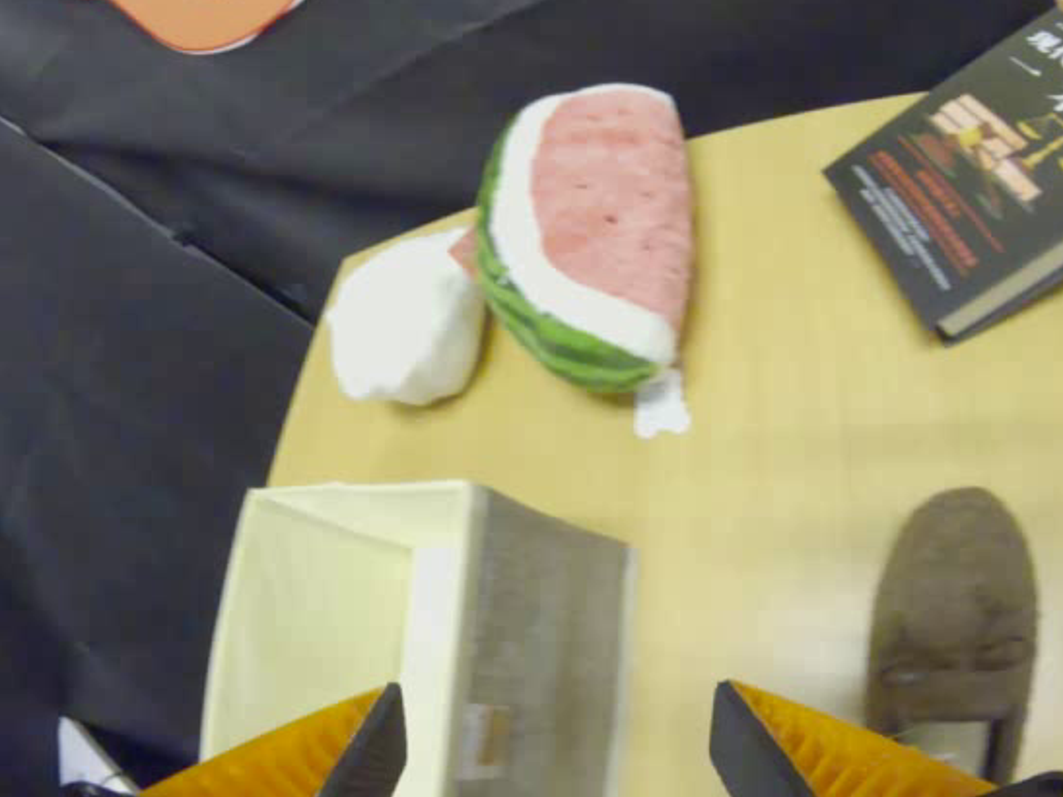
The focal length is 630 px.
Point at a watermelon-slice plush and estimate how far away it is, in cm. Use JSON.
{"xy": [578, 249], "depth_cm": 38.3}
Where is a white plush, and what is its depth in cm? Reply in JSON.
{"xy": [405, 308], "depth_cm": 48.0}
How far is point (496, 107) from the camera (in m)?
0.640
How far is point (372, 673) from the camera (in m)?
0.405
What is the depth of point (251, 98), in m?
0.616
